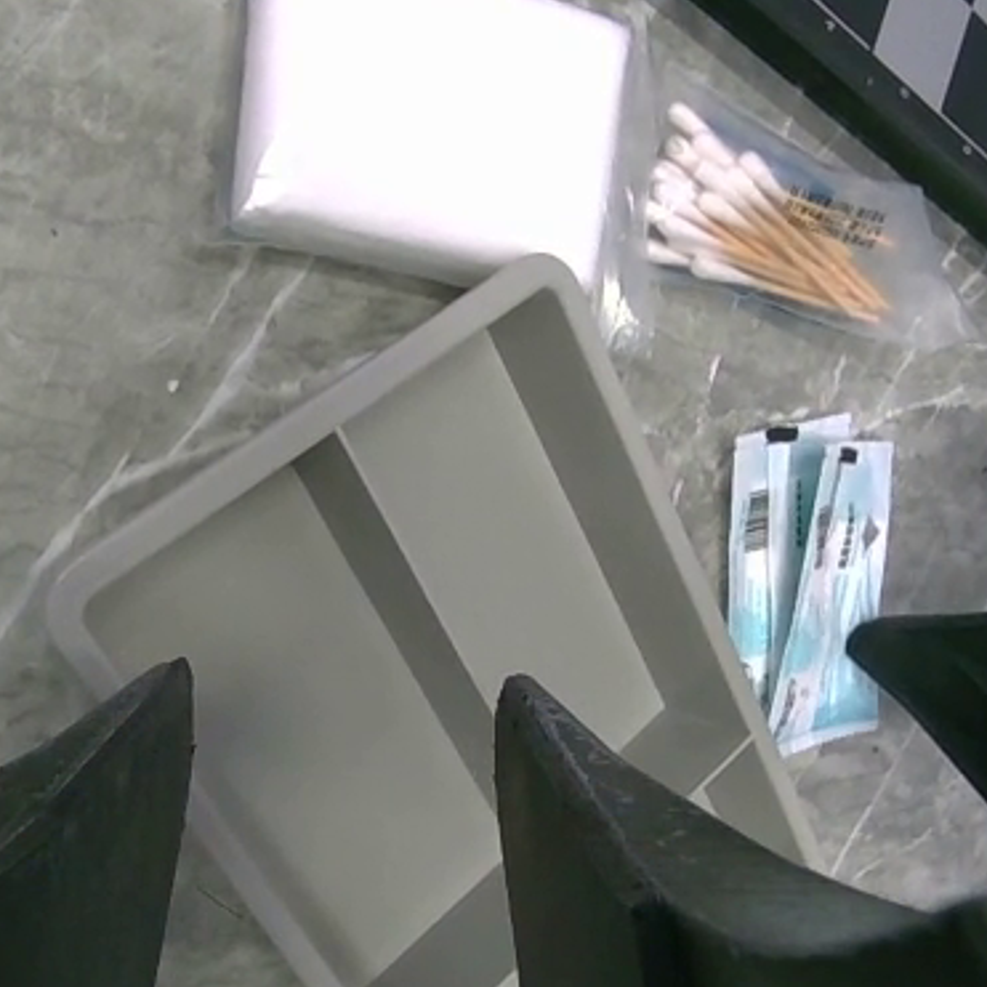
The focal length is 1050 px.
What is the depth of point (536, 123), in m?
0.248
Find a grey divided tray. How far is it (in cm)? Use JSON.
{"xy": [456, 522], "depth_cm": 27.7}
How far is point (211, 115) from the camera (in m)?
0.233
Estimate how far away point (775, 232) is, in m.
0.309
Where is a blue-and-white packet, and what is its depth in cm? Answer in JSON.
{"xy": [823, 695], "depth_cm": 34.5}
